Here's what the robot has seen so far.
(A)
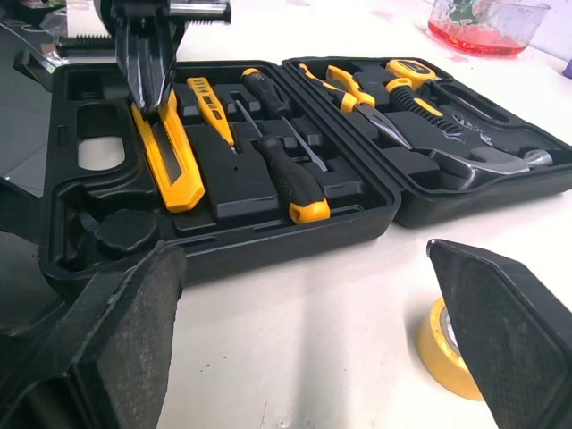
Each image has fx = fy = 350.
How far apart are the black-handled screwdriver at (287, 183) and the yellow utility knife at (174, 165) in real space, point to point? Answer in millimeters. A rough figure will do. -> 67 millimetres.
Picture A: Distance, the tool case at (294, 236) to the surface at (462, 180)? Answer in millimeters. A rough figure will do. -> 141 millimetres.
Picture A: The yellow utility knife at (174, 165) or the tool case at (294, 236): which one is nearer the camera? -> The tool case.
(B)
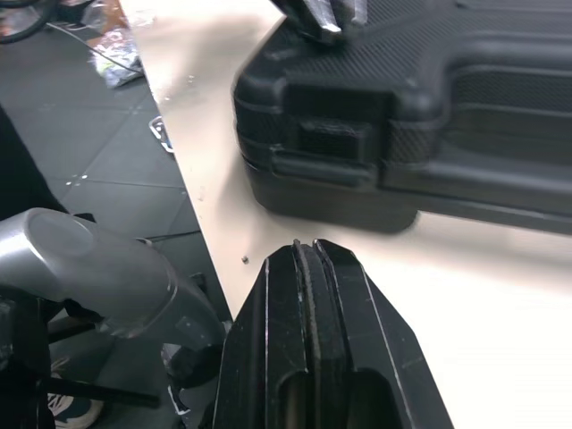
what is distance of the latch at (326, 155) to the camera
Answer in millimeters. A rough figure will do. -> 135 millimetres.
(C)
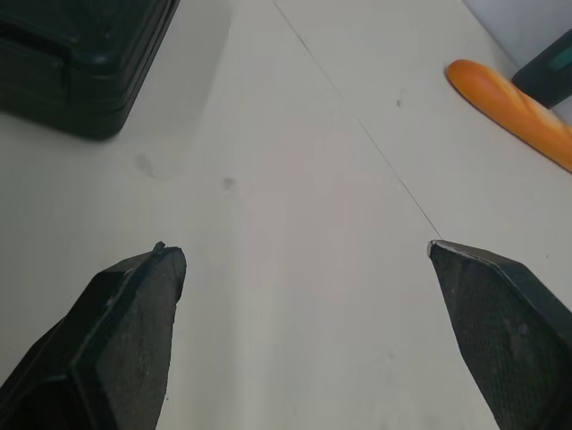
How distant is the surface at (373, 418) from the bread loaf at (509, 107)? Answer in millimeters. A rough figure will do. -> 392 millimetres.
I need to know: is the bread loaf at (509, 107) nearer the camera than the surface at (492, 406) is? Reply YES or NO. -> NO.
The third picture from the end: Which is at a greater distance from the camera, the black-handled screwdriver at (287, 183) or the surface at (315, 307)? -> The black-handled screwdriver at (287, 183).
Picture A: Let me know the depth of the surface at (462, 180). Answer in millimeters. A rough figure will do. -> 243 millimetres.
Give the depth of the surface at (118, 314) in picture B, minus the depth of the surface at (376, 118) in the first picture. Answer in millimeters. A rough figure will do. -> 76 millimetres.
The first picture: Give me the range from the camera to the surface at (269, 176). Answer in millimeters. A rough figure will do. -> 217 millimetres.
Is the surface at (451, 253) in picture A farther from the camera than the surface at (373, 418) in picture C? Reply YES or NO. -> NO.
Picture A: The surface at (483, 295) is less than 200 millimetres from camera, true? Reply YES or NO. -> YES.
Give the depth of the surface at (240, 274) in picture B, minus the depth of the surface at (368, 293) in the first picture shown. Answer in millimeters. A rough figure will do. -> -33 millimetres.
